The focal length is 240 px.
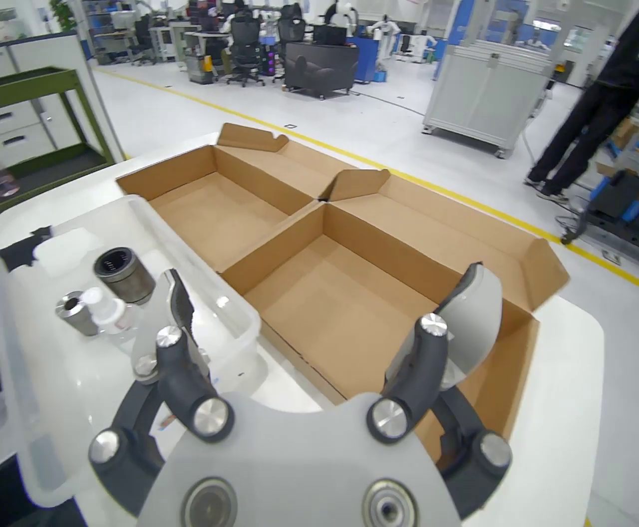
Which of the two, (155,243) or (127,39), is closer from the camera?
(155,243)

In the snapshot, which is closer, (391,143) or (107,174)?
(107,174)

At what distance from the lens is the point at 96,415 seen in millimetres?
238

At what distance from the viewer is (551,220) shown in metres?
1.616

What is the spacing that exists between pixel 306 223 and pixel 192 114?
120.29 inches

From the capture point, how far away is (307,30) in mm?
3186

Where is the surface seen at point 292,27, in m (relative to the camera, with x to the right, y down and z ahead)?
(-0.241, -3.132, 3.129)

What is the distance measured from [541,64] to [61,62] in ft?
11.623

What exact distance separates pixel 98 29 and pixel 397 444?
7.142 m

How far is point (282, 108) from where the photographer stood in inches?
115.09

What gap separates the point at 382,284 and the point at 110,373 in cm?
37.4

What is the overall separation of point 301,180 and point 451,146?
8.805 feet

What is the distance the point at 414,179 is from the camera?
1859mm

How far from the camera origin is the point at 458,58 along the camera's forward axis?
2163 mm

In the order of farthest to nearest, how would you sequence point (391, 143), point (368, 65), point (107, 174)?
point (368, 65)
point (391, 143)
point (107, 174)

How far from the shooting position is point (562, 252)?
1.382 m

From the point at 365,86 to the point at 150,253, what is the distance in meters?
4.965

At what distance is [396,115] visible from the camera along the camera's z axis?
306.5 centimetres

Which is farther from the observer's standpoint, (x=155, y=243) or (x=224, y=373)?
(x=155, y=243)

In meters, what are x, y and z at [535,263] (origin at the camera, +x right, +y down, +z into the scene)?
(0.358, 0.017, 0.352)

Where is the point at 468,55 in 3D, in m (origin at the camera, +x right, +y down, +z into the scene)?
(1.522, -1.903, 2.105)

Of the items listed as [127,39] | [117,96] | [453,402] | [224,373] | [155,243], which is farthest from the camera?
[127,39]

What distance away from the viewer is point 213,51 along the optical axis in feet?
10.747
